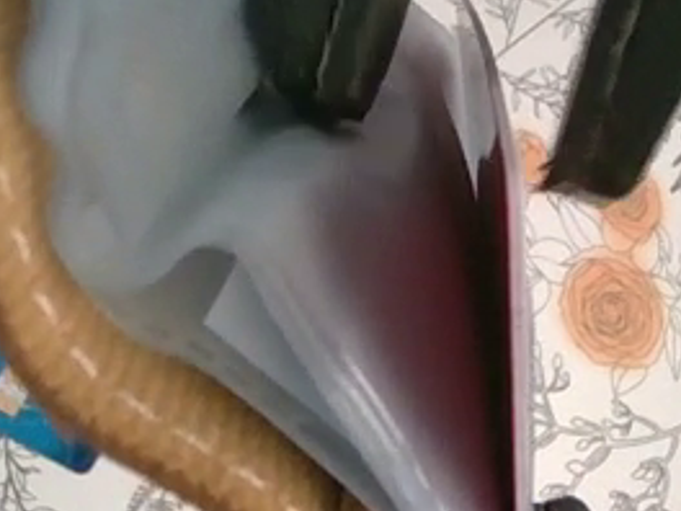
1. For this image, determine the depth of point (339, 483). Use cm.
approximately 7.1 cm
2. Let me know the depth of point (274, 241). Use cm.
approximately 6.7 cm
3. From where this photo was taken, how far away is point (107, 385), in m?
approximately 0.066 m
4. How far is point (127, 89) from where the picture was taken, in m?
approximately 0.065 m
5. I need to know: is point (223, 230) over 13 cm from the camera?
nope
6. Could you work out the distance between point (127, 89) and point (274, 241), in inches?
approximately 0.5 in
